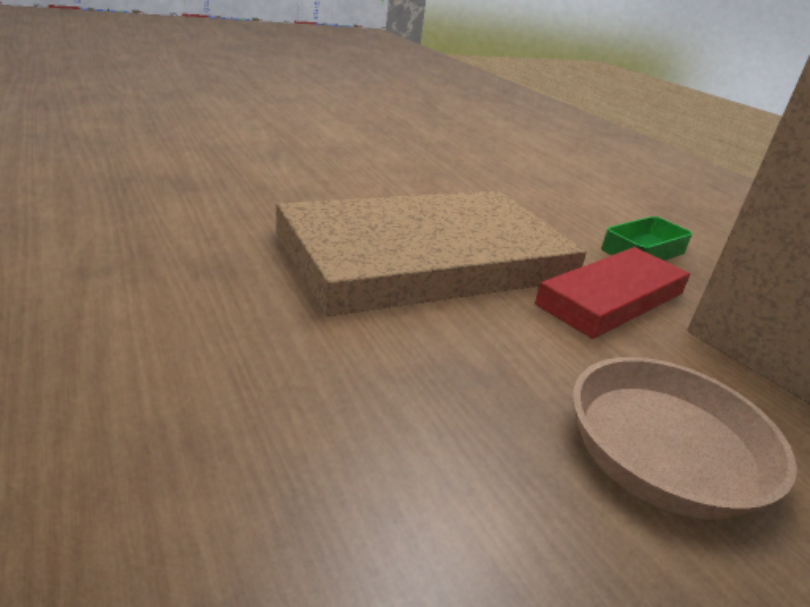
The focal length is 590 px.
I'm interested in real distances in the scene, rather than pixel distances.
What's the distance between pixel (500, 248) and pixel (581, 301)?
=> 66 millimeters
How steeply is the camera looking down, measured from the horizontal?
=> 31°
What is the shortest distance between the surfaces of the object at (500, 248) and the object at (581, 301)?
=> 6 millimeters
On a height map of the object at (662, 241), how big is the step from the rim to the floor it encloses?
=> 16 millimeters
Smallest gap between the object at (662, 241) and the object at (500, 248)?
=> 55 millimeters
